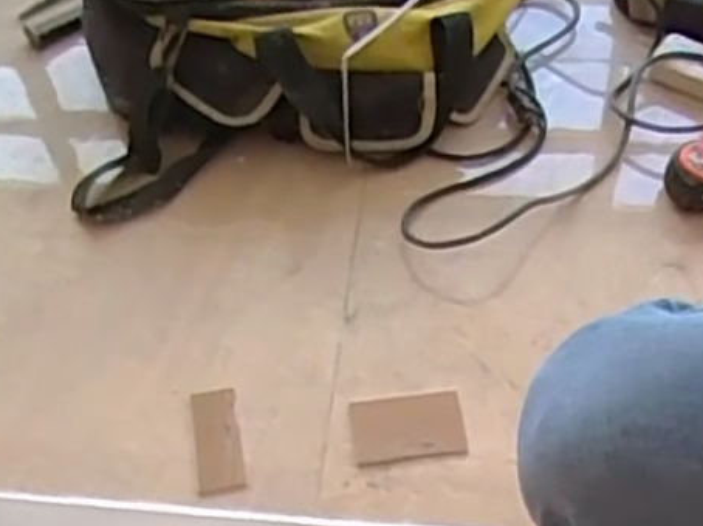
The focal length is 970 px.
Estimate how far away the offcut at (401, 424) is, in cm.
78.3
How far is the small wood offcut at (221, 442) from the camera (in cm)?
79.4
